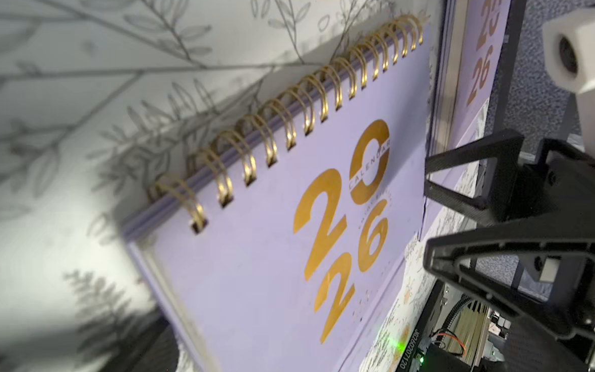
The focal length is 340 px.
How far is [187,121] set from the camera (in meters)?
0.09

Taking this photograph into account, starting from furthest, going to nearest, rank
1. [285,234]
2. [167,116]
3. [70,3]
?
1. [285,234]
2. [167,116]
3. [70,3]

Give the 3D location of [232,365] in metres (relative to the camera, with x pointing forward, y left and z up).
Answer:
(0.129, 0.021, -0.057)

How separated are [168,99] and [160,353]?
0.07 m

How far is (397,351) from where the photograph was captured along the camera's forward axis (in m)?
0.37

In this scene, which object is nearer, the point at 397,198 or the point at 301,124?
the point at 301,124

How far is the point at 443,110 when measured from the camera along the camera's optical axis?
23.1 cm

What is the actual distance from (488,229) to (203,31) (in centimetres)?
13.9

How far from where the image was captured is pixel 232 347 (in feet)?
0.42

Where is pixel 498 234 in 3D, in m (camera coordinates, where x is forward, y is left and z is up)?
(0.146, -0.090, -0.020)

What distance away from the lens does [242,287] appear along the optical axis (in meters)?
0.12

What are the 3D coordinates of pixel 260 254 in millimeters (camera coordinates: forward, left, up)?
(124, 12, -22)

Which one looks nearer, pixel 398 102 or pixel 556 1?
pixel 398 102

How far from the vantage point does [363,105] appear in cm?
14.2

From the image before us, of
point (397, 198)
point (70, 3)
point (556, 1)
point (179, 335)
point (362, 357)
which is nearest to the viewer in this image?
point (70, 3)

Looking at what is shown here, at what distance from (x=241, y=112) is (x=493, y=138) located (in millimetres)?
182

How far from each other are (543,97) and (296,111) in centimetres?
47.4

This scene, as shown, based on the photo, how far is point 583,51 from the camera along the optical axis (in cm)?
12.7

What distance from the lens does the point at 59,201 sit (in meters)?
0.07

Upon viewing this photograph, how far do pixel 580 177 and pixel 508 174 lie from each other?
0.05 metres

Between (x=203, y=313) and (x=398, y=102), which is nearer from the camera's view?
(x=203, y=313)

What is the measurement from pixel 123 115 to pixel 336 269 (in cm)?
12.6

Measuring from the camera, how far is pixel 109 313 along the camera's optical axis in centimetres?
9.1
